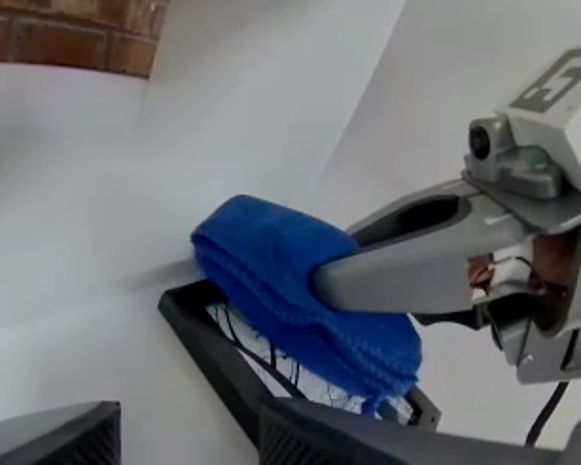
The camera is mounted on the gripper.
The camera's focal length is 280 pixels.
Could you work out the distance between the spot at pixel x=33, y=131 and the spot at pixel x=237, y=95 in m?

0.204 m

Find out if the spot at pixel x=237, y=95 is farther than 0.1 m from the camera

yes

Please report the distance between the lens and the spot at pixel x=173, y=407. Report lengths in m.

0.100 m

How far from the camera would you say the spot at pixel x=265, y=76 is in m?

0.218 m

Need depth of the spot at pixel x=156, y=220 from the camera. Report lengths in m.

0.185 m

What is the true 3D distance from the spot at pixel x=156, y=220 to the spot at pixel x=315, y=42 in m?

0.173 m

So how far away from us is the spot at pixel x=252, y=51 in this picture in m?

0.218 m

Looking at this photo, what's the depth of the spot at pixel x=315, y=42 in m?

0.195 m

